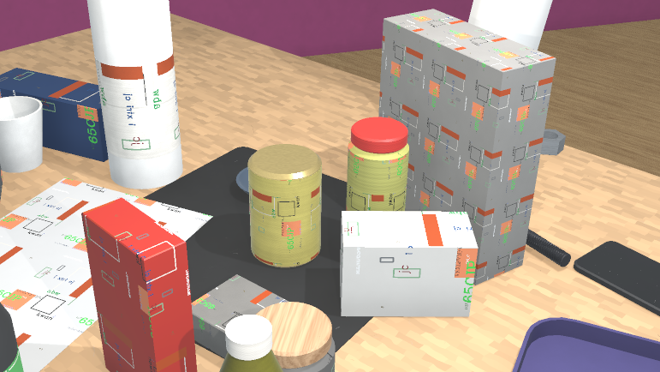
### please estimate depth for the surface at (139, 288)
0.588 m.

### Compute the norm of the vector from the nut @ (552, 142) to the box @ (143, 304).
0.653 m.

### Can you tell if the nut @ (552, 142) is closer to the camera than the box @ (143, 304)?
No.

### What depth does the camera see the bottle @ (250, 368) at?
0.514 m.

